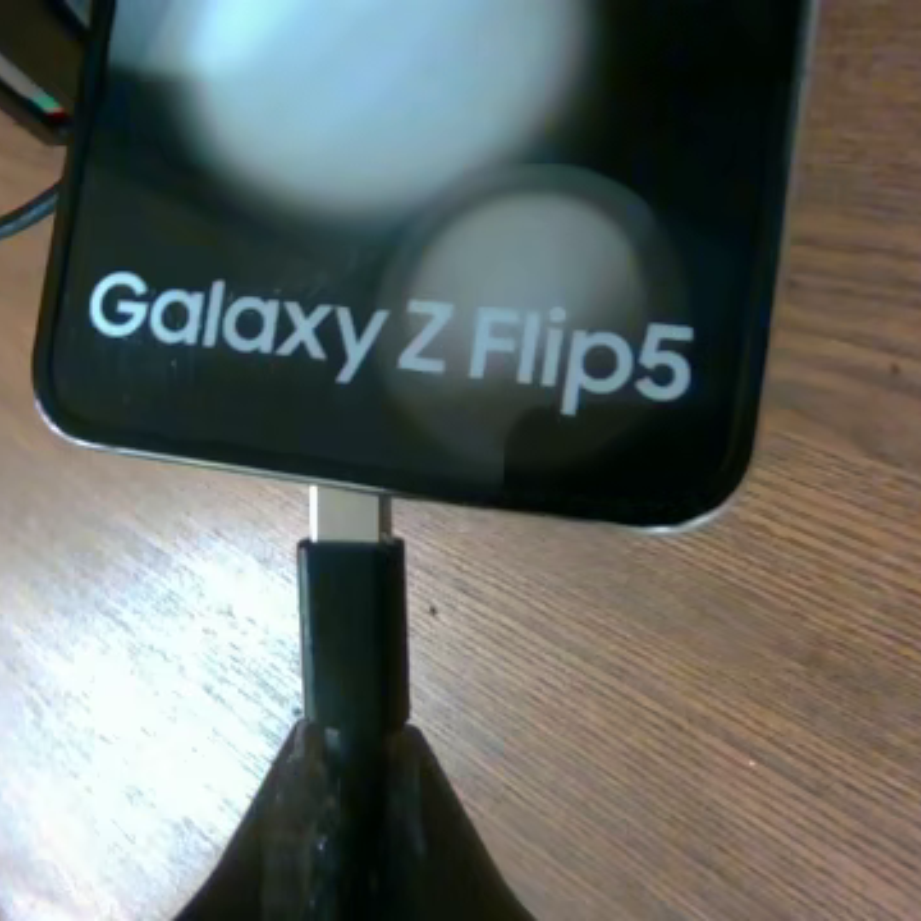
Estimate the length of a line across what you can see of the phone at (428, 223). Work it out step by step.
True size: about 6.9 cm
Endpoints: (69, 175), (776, 271)
Size in pixels = sqrt((776 - 69)^2 + (271 - 175)^2) = 713 px
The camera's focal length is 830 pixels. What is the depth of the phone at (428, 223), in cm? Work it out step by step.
Distance = focal length * true size / size in pixels = 830 * 6.9 / 713 = 8.0 cm
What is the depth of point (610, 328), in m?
0.074
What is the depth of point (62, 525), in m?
0.310
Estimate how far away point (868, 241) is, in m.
0.154
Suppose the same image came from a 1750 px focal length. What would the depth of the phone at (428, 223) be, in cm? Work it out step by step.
Distance = focal length * true size / size in pixels = 1750 * 6.9 / 713 = 16.9 cm
